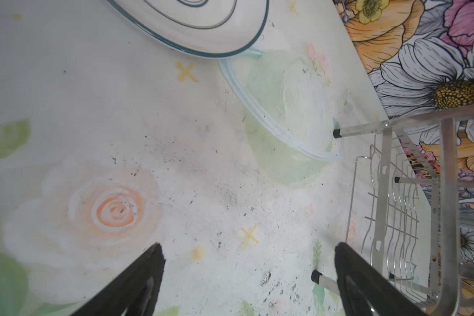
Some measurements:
Determine if the plate at (209, 26) is positioned left of the end effector. Answer: Yes.
i need the depth for the plate at (209, 26) Answer: 20.2cm.
wrist camera vertical offset from the gripper axis to the plate at (209, 26) Answer: Up 11.4cm.
